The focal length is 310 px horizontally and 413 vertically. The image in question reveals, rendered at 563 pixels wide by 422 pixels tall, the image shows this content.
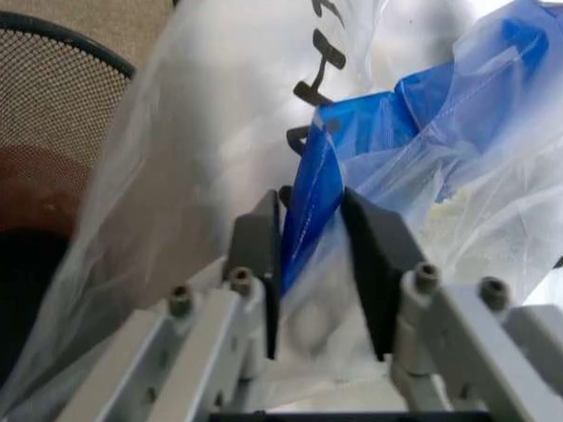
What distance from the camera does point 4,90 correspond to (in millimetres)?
219

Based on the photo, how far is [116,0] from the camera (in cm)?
57.9

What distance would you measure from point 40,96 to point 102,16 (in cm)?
39.3

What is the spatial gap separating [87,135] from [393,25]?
301 millimetres

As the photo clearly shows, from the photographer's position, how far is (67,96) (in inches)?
9.63

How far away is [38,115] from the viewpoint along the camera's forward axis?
0.803 feet

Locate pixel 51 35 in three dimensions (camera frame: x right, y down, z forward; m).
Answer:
(-0.163, -0.093, 0.211)

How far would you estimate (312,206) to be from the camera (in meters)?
0.129

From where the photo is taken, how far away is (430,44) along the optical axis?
0.272m

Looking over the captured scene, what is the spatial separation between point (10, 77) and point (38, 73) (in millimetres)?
16

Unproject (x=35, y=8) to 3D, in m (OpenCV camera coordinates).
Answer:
(-0.386, -0.237, 0.467)

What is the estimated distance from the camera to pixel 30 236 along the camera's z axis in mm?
303

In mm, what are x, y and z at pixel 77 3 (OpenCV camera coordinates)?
(-356, -271, 520)

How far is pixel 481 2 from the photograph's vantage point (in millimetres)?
253

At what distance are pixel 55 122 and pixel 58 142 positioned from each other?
1.9 cm

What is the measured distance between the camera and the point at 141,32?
59.9cm
